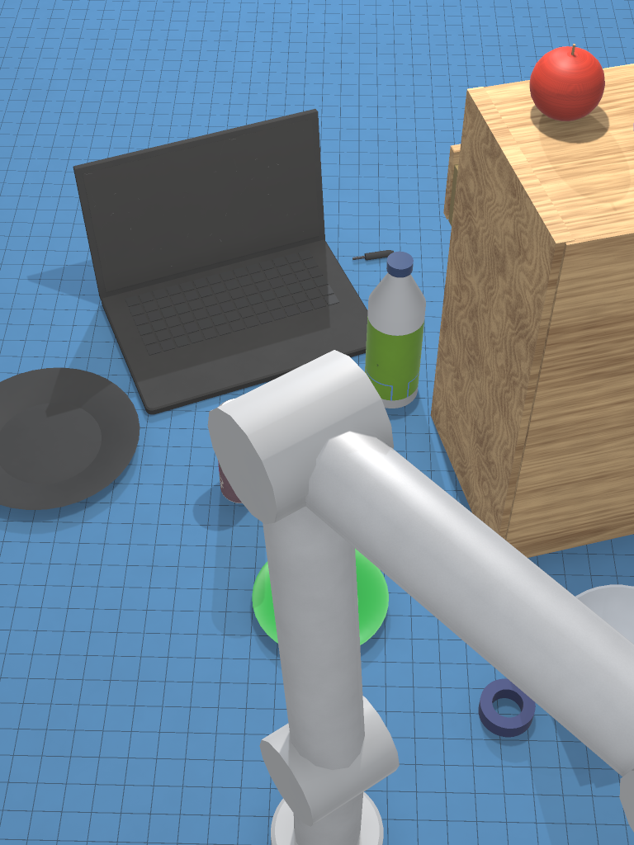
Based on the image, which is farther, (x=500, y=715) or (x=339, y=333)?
(x=339, y=333)

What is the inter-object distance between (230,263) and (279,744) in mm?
847

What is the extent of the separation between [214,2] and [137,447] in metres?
0.987

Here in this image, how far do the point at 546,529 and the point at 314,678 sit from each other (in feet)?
1.744

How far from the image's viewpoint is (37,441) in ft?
5.061

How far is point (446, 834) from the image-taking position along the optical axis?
4.039 feet

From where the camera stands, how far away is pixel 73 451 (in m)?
1.533

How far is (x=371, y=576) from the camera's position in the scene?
1409mm

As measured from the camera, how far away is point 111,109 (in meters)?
1.984

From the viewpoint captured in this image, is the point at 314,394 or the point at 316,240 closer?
the point at 314,394

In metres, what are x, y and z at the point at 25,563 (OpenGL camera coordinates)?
(-0.329, -0.159, -1.433)

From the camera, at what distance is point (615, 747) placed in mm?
704

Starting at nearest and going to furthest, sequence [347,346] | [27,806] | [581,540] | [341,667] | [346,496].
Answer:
1. [346,496]
2. [341,667]
3. [27,806]
4. [581,540]
5. [347,346]

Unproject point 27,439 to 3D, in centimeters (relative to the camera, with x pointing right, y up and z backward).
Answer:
(-35.2, -2.1, -154.5)

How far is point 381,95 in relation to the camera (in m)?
2.011

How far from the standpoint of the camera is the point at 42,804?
1.249m

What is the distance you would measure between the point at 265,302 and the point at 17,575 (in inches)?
19.76
